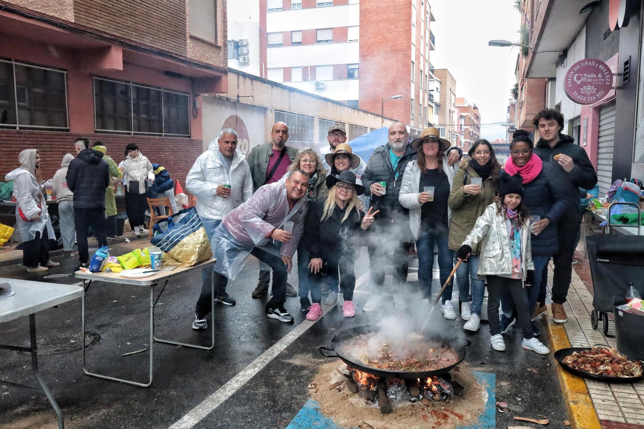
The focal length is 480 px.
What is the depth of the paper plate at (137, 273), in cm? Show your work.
Endpoints: (120, 273), (159, 270)
Physical size ≈ 31.1 cm
Apparent size = √((159 - 120)² + (273 - 270)²) = 39 px
Depth = focal length · physical size / apparent size = 480 · 31.1 / 39 = 382.8 cm
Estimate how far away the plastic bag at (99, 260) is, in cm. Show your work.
Endpoints: (105, 245), (91, 272)
Physical size ≈ 23.9 cm
Apparent size = √((105 - 91)² + (272 - 245)²) = 30 px
Depth = focal length · physical size / apparent size = 480 · 23.9 / 30 = 382.4 cm
